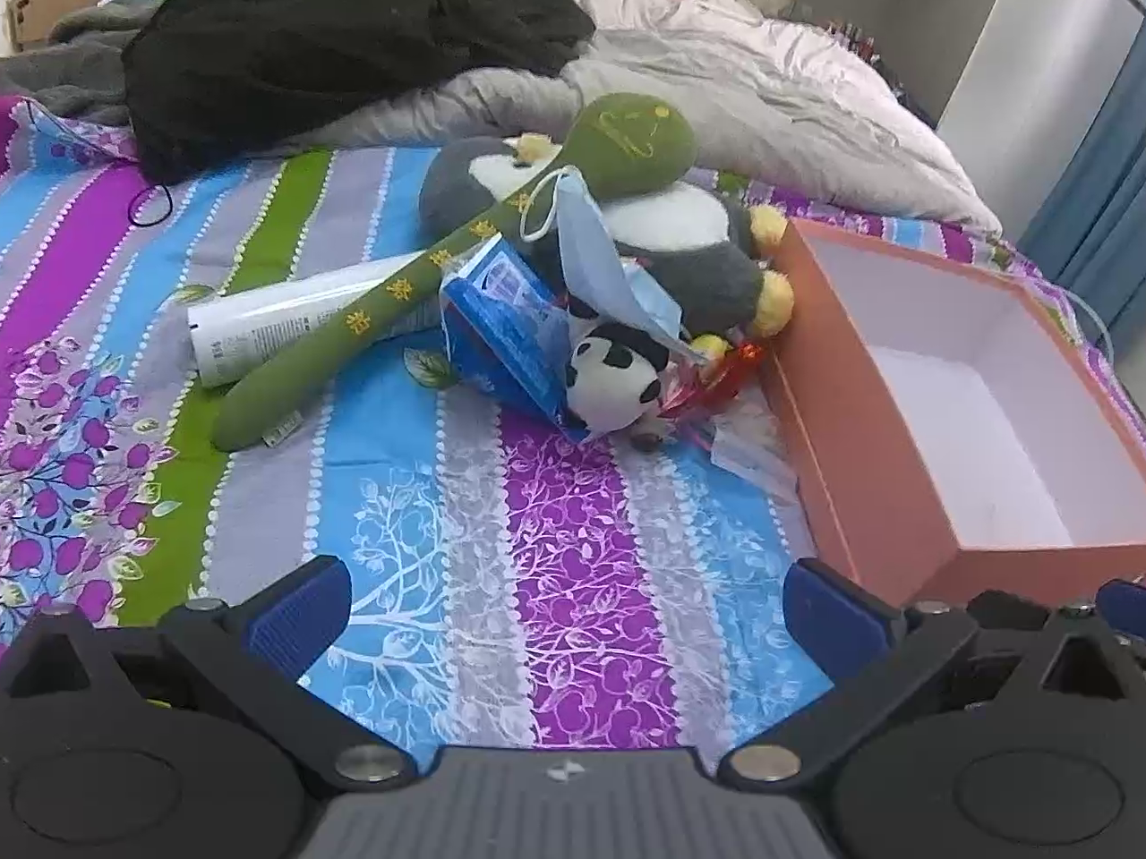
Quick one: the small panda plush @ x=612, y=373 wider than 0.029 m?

Yep

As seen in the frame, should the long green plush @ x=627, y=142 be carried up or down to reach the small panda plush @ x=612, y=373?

Down

